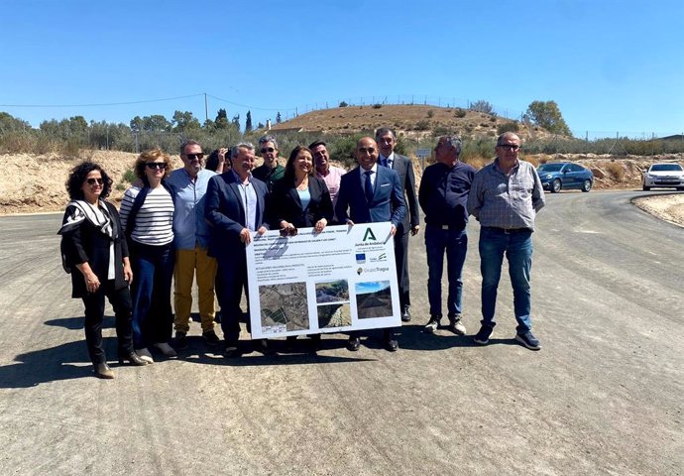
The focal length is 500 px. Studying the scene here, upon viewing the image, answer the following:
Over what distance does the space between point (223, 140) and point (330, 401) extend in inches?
1206

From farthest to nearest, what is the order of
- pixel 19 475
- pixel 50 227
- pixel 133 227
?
1. pixel 50 227
2. pixel 133 227
3. pixel 19 475

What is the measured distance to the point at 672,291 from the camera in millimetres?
7562

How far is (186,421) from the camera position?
3699 millimetres

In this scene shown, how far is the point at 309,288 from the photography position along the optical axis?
5059mm

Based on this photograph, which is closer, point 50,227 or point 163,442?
point 163,442

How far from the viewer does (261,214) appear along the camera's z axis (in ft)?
16.7

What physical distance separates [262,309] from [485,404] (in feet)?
7.38

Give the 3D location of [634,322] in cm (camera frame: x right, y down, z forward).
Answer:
(353, 102, 608)

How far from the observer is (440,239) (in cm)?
565

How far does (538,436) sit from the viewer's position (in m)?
3.50

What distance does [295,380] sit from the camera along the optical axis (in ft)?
14.6

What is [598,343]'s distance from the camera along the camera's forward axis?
536cm

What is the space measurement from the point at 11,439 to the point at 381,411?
2582 millimetres

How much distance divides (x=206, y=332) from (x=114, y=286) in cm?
130

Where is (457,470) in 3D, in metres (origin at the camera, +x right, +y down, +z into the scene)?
(0.71, 1.44, 3.12)

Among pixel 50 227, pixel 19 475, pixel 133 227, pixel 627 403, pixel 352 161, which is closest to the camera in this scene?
pixel 19 475

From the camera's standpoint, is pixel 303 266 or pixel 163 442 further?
pixel 303 266

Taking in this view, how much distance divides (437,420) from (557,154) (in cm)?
4669

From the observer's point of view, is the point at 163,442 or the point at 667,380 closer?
the point at 163,442

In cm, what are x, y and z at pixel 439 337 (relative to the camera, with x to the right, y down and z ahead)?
(107, 109, 554)

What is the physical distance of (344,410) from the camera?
12.8 ft

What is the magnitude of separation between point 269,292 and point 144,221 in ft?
4.46
